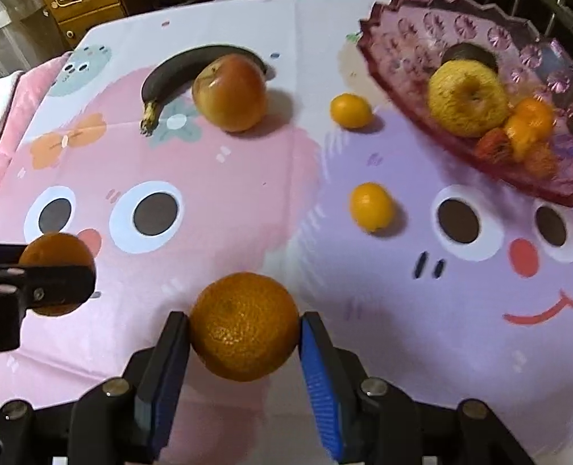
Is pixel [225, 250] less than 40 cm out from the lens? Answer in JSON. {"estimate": true}
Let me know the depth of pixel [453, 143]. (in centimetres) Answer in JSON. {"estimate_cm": 19.7}
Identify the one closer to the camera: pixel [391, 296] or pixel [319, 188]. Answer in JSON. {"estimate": "pixel [391, 296]"}
